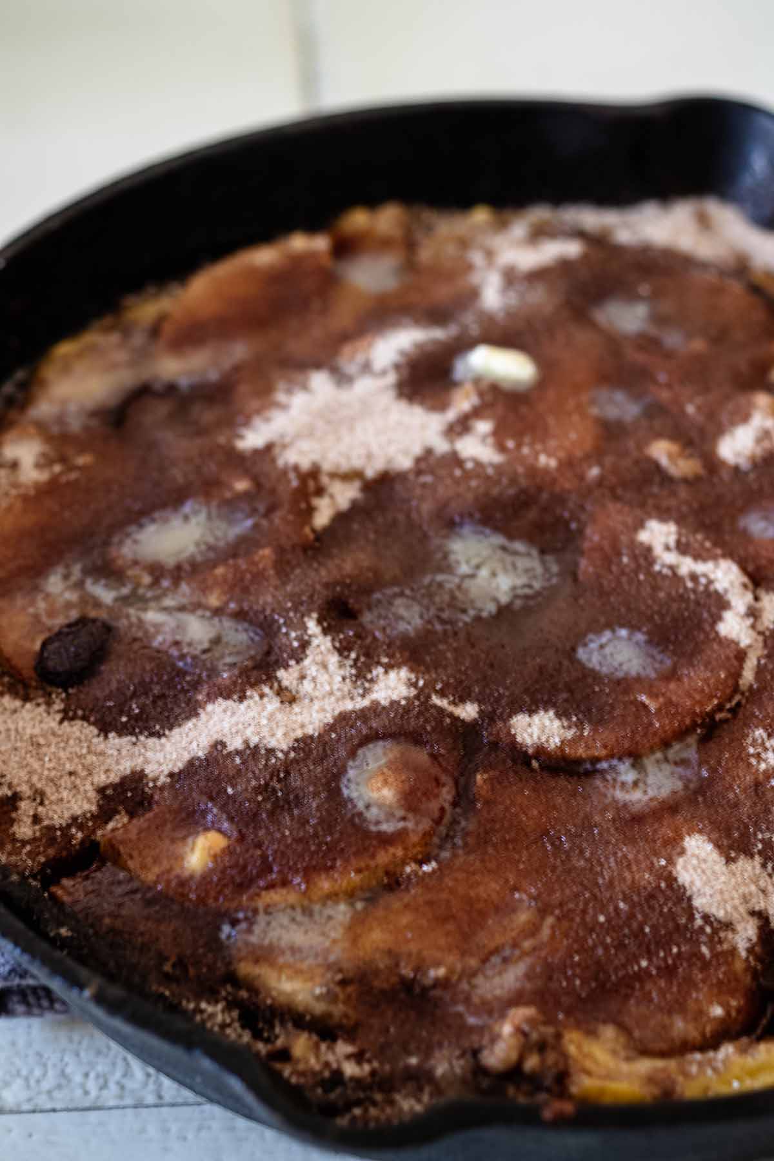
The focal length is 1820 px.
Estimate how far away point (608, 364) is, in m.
0.478
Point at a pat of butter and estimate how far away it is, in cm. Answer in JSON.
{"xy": [496, 367], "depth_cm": 46.8}
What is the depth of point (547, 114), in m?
0.537
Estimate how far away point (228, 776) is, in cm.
38.2
